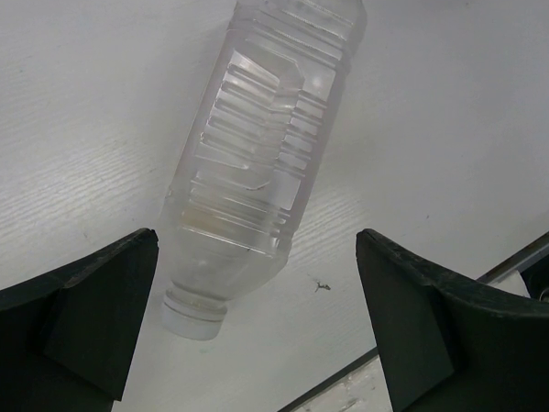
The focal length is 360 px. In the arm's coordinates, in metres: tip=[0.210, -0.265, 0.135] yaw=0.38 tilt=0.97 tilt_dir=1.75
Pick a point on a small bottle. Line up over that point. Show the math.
Small bottle: at (243, 182)
Spot straight below the gripper: (236, 231)
Gap right in the image ≈ 0.004 m
Gap up in the image ≈ 0.026 m
Image right, in the arm's axes = (cos(yaw), sin(yaw)) = (cos(0.38), sin(0.38)) = (0.929, 0.371)
Image up, in the arm's axes = (-sin(yaw), cos(yaw)) = (-0.371, 0.929)
Move = gap right × image right + gap up × image up = 0.004 × (0.929, 0.371) + 0.026 × (-0.371, 0.929) = (-0.006, 0.026) m
Goal = tip + move = (0.210, -0.265) + (-0.006, 0.026) = (0.204, -0.239) m
Length of the move = √((-0.006)² + 0.026²) = 0.027 m
Lined up before the move (within 0.02 m)? 0.027 ≥ 0.02, so no
